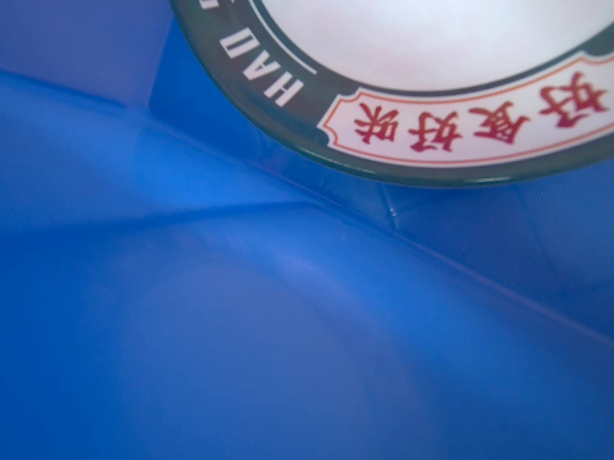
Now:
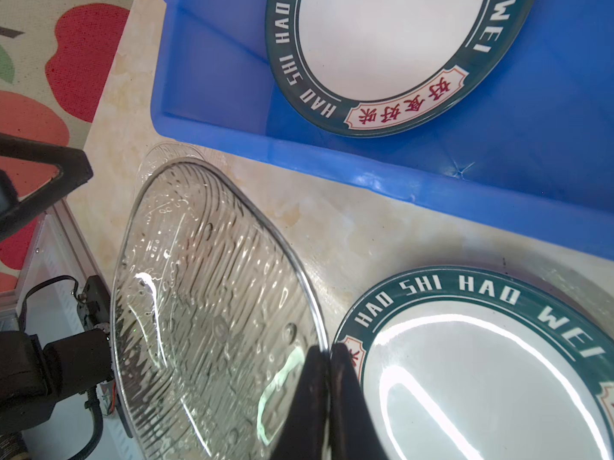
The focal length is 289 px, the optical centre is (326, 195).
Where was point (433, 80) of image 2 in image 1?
[551, 75]
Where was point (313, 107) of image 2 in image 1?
[249, 73]
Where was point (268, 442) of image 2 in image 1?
moved
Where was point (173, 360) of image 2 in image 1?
out of view
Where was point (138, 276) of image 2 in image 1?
out of view
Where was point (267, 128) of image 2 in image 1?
[152, 93]
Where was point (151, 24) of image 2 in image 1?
out of view
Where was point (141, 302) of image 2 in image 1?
out of view
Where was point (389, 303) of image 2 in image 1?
out of view
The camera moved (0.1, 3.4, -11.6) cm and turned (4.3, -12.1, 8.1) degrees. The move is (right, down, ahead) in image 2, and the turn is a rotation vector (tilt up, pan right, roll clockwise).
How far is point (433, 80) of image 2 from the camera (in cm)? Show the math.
In image 1: (551, 75)
Lens distortion: small, but non-square pixels can throw off triangulation
Depth by eye ≈ 17.7 cm
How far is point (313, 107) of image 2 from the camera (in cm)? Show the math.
In image 1: (249, 73)
Lens distortion: small, but non-square pixels can throw off triangulation
Depth by eye ≈ 21.2 cm
